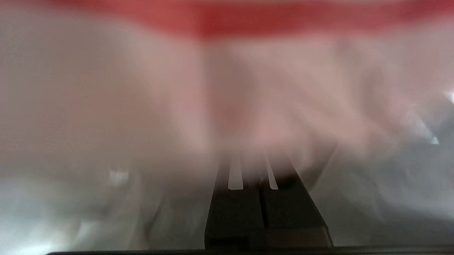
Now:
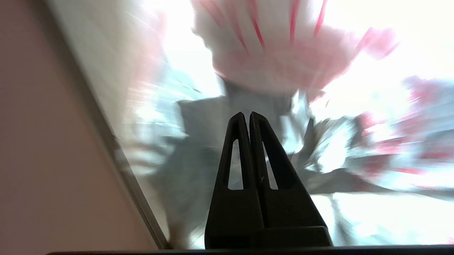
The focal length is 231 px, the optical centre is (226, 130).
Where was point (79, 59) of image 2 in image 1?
out of view
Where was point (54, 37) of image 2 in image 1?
out of view
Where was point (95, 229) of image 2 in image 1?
out of view
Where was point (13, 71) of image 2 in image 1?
out of view
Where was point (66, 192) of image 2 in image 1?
out of view
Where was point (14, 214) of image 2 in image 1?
out of view
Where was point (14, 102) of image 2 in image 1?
out of view
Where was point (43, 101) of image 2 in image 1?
out of view
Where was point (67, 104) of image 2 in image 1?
out of view
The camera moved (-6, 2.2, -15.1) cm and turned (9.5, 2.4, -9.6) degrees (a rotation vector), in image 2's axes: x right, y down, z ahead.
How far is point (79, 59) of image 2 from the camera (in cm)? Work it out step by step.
Same point in image 1: out of view, so can't triangulate
Estimated depth ≈ 50.3 cm
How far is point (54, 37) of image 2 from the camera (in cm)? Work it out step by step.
Same point in image 1: out of view, so can't triangulate
Estimated depth ≈ 46.9 cm
